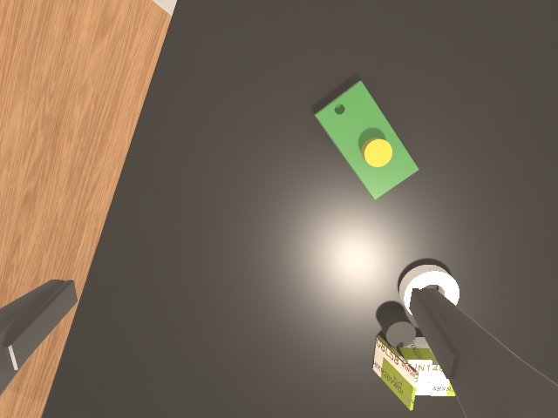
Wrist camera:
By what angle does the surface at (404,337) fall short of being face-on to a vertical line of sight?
About 0 deg
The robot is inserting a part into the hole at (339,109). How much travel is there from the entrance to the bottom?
About 9 millimeters
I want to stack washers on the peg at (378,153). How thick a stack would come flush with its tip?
About 16 millimeters
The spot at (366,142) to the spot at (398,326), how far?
About 220 millimeters
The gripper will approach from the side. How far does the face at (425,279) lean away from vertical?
About 89 deg
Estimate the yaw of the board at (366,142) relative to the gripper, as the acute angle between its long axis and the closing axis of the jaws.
About 52 deg
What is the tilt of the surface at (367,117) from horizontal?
About 0 deg
